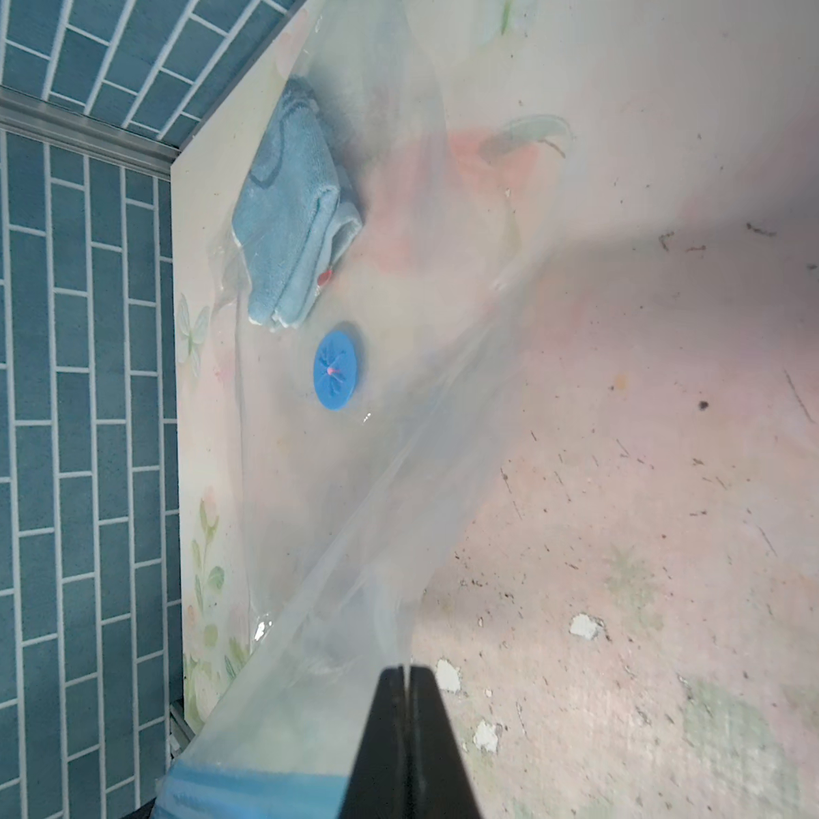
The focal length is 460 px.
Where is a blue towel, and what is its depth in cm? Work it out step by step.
Position in the image: (297, 223)
Edge pixels: (256, 323), (328, 142)
Apparent size = sqrt((328 - 256)^2 + (323 - 142)^2) = 195 px
Real size: about 15.7 cm
Distance = focal length * real size / apparent size = 460 * 15.7 / 195 = 37.0 cm
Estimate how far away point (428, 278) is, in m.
0.279
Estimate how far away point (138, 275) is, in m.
0.633
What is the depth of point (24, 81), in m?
0.509
